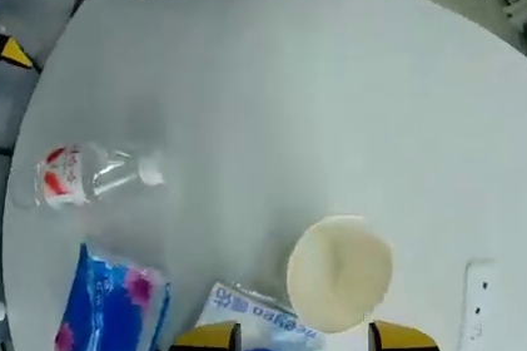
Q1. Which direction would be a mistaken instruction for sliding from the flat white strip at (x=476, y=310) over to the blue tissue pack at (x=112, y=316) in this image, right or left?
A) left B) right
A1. B

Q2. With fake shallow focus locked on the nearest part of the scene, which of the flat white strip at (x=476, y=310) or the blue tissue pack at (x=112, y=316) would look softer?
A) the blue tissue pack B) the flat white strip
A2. B

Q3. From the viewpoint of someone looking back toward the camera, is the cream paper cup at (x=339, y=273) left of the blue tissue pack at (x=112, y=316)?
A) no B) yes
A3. B

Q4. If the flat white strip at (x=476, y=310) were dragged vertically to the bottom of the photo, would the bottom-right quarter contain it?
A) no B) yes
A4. B

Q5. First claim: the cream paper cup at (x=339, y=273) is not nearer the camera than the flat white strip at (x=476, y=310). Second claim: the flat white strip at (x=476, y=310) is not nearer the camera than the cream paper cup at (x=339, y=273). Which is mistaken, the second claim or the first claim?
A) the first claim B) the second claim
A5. A

